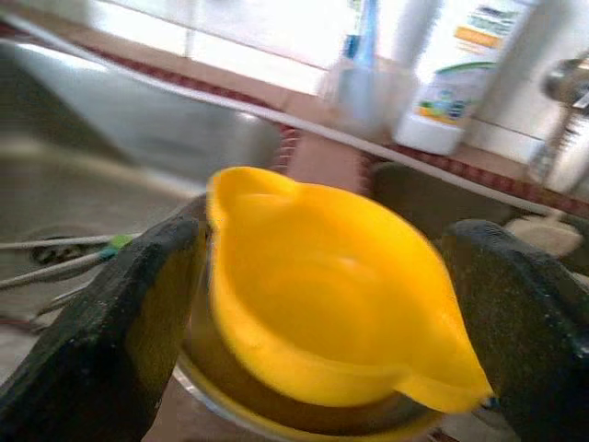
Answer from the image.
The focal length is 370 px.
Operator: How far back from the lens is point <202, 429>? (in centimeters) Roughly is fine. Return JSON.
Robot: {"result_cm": 14}
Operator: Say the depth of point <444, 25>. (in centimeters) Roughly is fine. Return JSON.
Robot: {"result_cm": 36}
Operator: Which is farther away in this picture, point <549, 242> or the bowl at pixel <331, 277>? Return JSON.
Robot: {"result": "point <549, 242>"}
